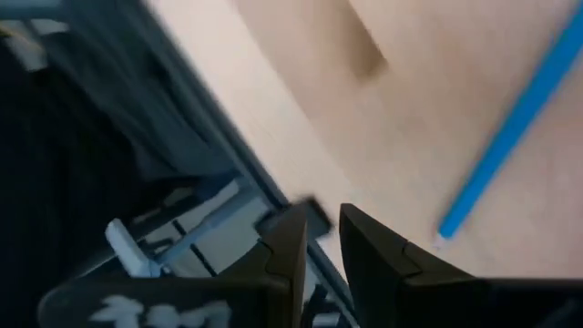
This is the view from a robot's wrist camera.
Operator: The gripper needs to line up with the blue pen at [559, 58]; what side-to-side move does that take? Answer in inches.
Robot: For the blue pen at [559, 58]: 3.1 in right.
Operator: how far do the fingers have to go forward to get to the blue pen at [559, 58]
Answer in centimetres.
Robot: Around 0.7 cm to go.
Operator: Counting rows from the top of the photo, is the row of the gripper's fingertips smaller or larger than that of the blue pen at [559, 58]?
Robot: The row number is larger for the gripper's fingertips.
